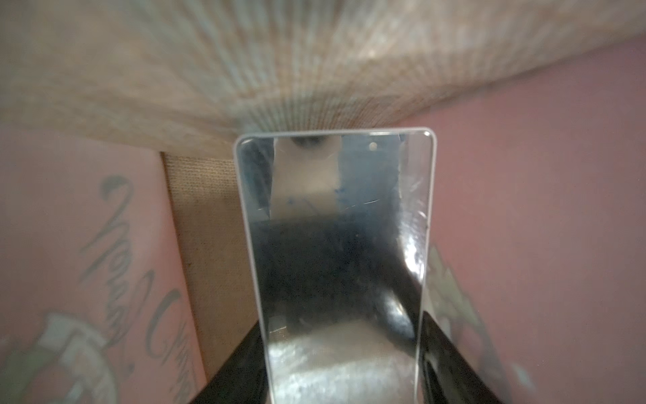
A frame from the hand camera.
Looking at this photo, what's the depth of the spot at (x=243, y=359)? 6.8 cm
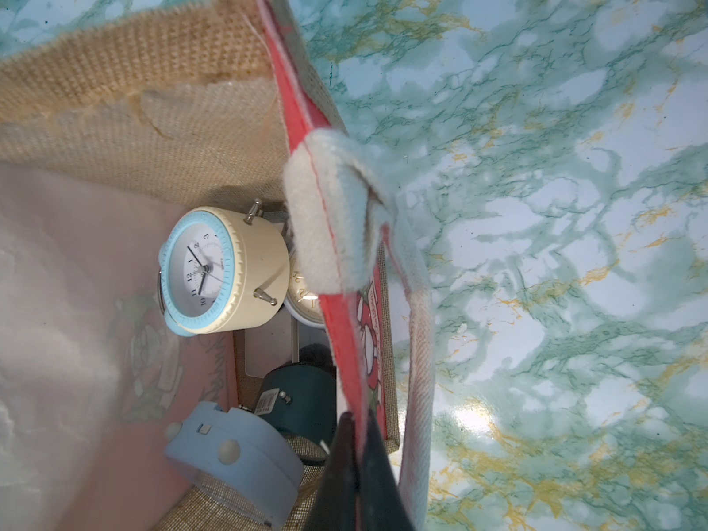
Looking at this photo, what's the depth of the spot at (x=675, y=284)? 27.5 cm
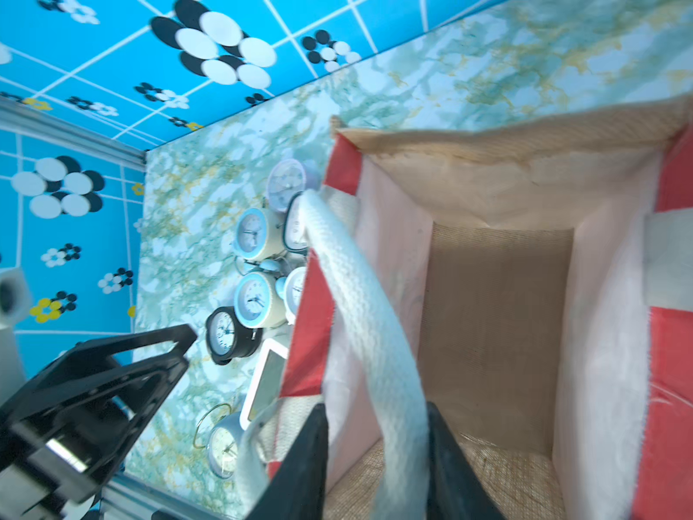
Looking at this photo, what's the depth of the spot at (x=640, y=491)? 11.3 cm
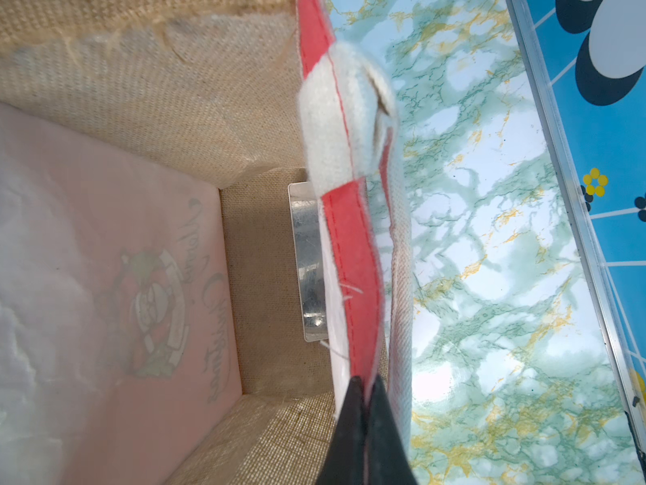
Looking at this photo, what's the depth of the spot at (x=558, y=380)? 27.5 cm
